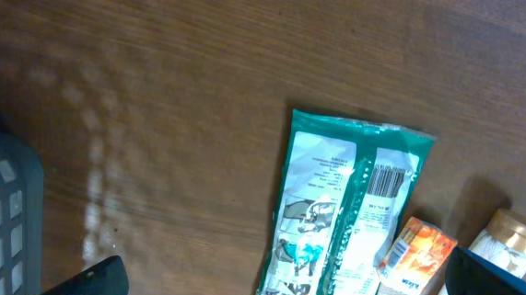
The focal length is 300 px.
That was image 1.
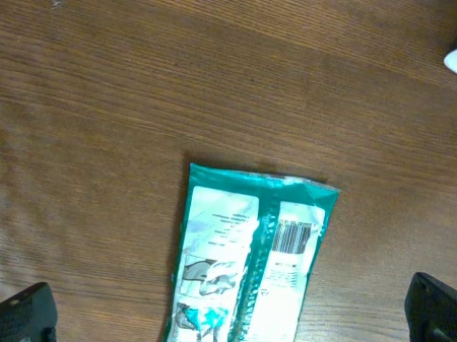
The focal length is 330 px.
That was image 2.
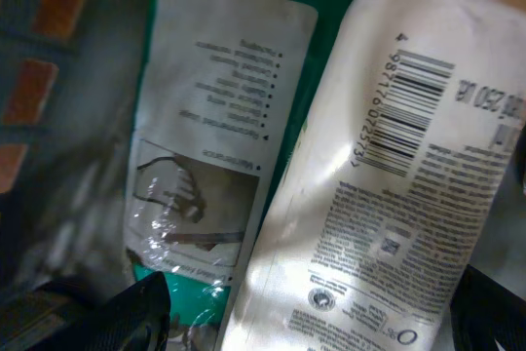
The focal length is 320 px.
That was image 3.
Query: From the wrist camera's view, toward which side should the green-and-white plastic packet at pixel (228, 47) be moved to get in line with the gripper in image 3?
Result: right
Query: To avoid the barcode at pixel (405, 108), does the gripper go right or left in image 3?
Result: left
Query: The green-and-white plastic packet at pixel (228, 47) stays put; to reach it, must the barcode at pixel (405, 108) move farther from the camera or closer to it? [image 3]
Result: farther
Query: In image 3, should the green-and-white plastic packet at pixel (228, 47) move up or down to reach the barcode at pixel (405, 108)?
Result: down
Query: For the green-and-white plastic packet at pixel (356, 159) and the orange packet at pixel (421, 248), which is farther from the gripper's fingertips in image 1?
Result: the orange packet
